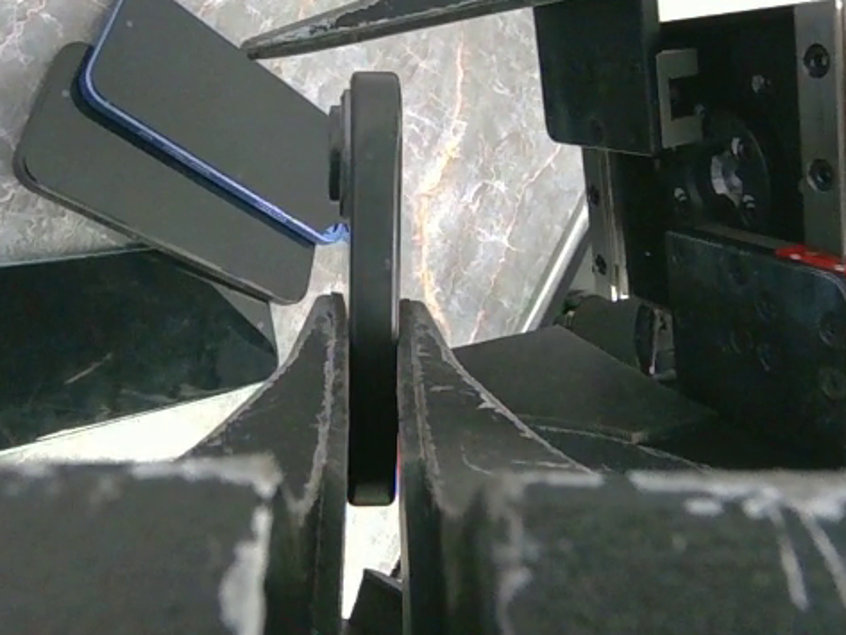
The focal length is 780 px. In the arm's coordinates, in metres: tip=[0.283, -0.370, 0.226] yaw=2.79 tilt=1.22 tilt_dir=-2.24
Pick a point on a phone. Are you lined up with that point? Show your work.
Phone: at (84, 340)
Where the gripper would land if lowered straight down: (42, 355)
Gap right in the picture ≈ 0.016 m
Gap up in the picture ≈ 0.007 m
Picture right, in the arm's axes = (cos(yaw), sin(yaw)) = (cos(2.79), sin(2.79)) = (-0.939, 0.344)
Picture up, in the arm's axes = (-sin(yaw), cos(yaw)) = (-0.344, -0.939)
Move = gap right × picture right + gap up × picture up = 0.016 × (-0.939, 0.344) + 0.007 × (-0.344, -0.939) = (-0.017, -0.001) m
Goal = tip + move = (0.283, -0.370) + (-0.017, -0.001) = (0.266, -0.371) m
Distance to move = √((-0.017)² + (-0.001)²) = 0.017 m
Lined up (within 0.02 m)? 0.017 < 0.02, so yes
